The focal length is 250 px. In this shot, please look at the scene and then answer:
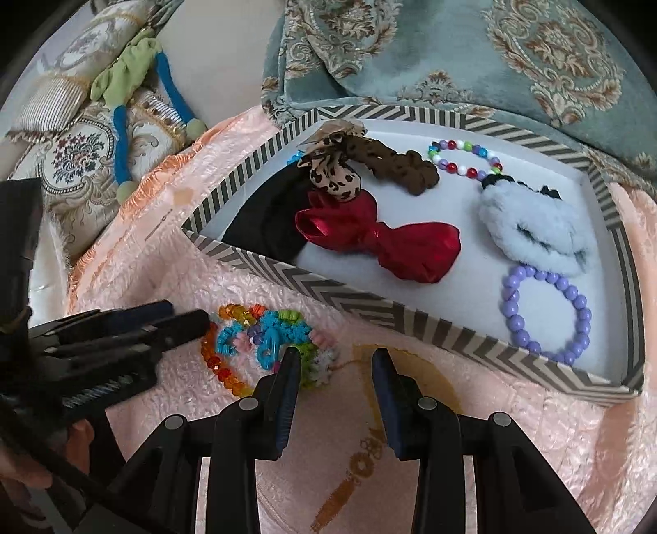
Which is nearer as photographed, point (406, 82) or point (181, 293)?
point (181, 293)

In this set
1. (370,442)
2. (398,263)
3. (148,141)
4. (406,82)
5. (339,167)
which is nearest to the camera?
(370,442)

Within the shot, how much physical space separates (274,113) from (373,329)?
0.386 m

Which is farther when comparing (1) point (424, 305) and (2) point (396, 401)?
(1) point (424, 305)

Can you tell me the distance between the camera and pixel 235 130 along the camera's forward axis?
381mm

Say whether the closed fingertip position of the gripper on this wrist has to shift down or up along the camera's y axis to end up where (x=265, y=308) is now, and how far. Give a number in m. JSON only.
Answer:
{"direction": "up", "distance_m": 0.026}

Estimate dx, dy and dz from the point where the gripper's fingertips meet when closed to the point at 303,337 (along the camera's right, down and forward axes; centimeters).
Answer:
(-1.6, -1.2, 0.5)

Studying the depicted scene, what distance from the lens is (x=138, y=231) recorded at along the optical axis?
0.959 ft

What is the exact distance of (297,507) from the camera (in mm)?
89

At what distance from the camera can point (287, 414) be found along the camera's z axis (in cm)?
8.0

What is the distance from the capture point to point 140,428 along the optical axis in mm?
126

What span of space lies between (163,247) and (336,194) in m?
0.176

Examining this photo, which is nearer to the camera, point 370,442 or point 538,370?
point 538,370

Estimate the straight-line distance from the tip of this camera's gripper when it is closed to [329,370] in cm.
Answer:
0.5

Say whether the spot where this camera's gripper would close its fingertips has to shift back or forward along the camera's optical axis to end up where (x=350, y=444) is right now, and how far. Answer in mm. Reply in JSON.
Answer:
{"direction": "back", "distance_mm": 24}

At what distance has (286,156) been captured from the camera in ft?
0.813

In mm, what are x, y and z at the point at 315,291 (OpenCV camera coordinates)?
(-8, 0, 134)

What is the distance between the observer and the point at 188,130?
0.543 m

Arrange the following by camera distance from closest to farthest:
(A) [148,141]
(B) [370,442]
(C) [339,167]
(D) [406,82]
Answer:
(B) [370,442]
(C) [339,167]
(D) [406,82]
(A) [148,141]

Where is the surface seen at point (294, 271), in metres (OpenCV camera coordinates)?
(-0.018, -0.010, 0.123)

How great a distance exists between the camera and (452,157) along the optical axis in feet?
0.649

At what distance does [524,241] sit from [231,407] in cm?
15.9

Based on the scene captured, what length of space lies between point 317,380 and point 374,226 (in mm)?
93

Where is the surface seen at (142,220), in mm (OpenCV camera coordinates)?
(-298, -113, 306)

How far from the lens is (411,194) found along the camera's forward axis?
7.14 inches

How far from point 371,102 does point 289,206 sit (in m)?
0.265

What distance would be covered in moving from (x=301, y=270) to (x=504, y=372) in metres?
0.114
